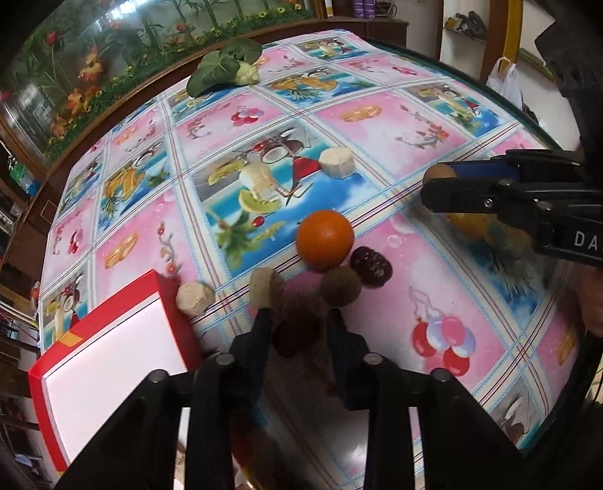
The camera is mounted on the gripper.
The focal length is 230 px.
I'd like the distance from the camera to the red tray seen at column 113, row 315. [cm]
Roughly 13.0 centimeters.
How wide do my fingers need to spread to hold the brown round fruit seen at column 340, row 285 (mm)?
Looks like 23 millimeters.
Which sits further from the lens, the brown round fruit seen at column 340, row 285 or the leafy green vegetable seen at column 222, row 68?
The leafy green vegetable is further.
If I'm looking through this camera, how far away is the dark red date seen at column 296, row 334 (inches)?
The dark red date seen at column 296, row 334 sits about 4.8 inches away.
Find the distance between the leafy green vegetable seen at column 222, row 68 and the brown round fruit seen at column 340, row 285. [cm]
It comes to 37.2 centimeters.
